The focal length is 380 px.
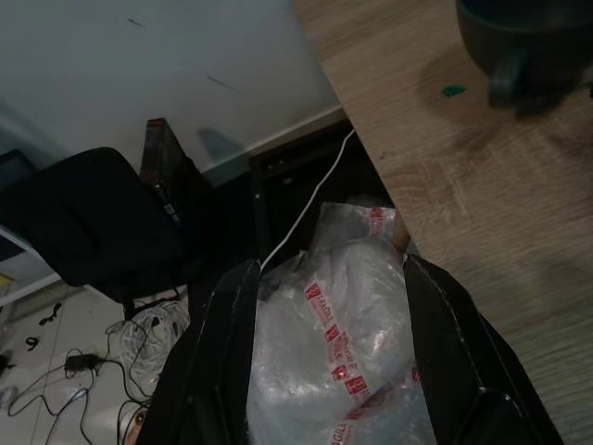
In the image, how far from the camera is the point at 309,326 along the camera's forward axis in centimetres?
70.8

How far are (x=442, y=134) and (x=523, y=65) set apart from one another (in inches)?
2.37

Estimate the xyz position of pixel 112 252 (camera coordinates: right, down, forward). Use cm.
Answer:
(-48.7, 8.7, 97.2)

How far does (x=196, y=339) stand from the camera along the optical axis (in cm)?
7.5

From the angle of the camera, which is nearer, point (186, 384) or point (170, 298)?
point (186, 384)

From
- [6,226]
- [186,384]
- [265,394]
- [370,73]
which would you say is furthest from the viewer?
[6,226]

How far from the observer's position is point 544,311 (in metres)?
0.163

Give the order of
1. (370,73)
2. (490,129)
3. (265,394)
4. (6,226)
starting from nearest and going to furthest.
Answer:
(490,129), (370,73), (265,394), (6,226)

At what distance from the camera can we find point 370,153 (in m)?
0.262

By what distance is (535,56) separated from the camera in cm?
19.4

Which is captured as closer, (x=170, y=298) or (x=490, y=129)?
(x=490, y=129)

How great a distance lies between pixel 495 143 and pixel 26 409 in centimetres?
140.0

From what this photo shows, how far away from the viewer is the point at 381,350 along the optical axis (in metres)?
0.628

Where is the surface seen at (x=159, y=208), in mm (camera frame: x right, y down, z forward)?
(-334, -26, 893)

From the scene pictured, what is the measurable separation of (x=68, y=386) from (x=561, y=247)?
4.269 ft

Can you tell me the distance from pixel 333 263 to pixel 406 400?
28.8 centimetres

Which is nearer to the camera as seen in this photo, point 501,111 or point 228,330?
point 228,330

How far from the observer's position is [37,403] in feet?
3.591

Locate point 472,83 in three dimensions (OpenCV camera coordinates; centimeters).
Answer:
(12.1, -9.6, 26.6)

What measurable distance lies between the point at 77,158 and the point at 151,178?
6.40 inches

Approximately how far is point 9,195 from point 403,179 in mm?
1010

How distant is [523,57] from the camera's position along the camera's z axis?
0.196m

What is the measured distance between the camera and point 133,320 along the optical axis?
111.5 centimetres
